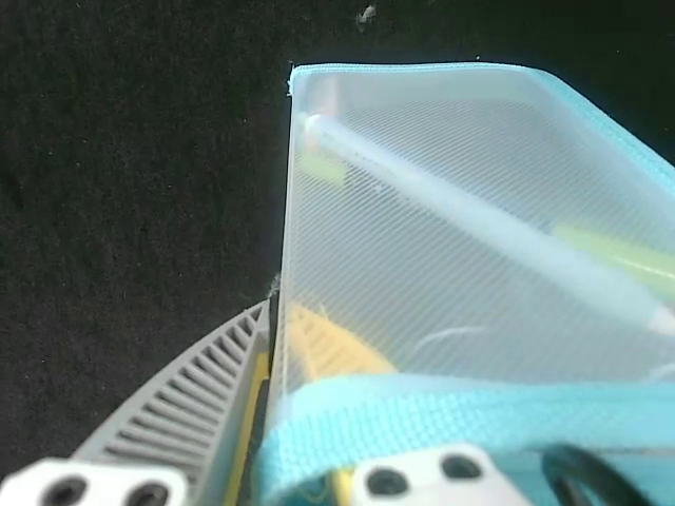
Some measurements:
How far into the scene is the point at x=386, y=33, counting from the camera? 240 millimetres
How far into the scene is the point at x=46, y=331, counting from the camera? 257 millimetres
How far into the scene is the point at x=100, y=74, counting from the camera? 242 millimetres
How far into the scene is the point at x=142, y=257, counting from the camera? 252 millimetres
